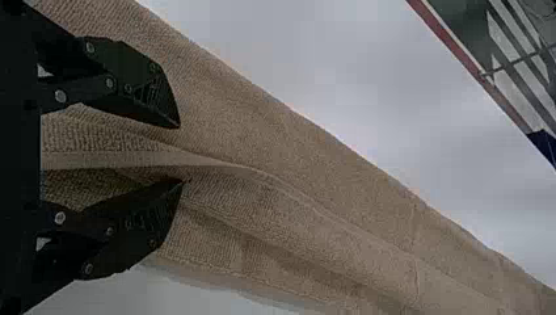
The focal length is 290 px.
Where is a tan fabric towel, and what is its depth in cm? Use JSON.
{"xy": [302, 230], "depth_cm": 22.9}
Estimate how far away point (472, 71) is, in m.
2.89
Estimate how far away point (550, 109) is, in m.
4.32
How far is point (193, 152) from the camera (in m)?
0.20
